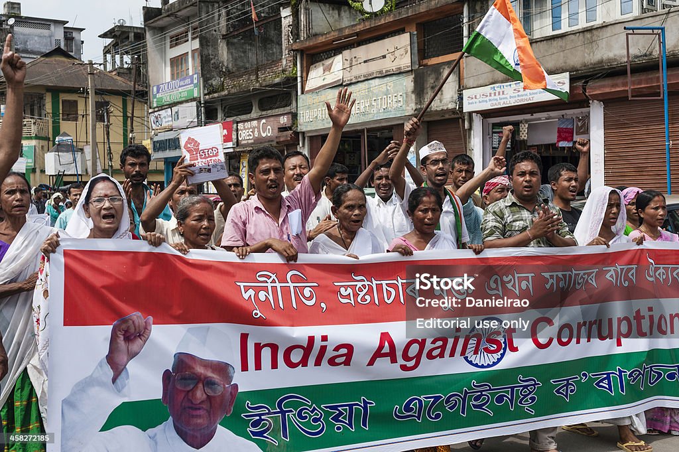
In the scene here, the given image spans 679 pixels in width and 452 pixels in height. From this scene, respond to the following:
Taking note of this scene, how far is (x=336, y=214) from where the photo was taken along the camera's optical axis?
14.6ft

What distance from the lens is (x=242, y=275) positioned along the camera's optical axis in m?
3.77

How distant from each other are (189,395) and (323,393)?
2.43 ft

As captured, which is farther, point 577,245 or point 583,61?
point 583,61

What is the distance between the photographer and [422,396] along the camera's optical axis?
403 centimetres

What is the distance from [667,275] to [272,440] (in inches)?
124

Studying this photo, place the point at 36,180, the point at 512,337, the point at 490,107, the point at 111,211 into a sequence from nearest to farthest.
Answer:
the point at 111,211, the point at 512,337, the point at 490,107, the point at 36,180

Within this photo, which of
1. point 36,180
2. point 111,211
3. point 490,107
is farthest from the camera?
point 36,180

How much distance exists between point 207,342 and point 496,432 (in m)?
1.88

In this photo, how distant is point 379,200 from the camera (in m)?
5.84

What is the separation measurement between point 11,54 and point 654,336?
4405 mm

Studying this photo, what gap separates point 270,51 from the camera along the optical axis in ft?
78.6

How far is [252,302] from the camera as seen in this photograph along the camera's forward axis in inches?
148

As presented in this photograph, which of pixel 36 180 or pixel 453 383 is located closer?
pixel 453 383

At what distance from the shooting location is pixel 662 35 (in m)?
11.3

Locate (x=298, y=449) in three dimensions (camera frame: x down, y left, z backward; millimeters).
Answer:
(1206, 224, -3674)

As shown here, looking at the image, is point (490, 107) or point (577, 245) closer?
point (577, 245)

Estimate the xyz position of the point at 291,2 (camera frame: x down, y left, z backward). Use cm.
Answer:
(-704, 152, -2144)

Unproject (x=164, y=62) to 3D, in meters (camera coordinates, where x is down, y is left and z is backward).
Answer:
(-7.18, 7.69, -29.86)

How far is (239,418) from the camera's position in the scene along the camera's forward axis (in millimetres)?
3578

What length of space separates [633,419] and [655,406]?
26 centimetres

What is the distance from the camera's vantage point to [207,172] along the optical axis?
444cm

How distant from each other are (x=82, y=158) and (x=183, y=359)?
35932 mm
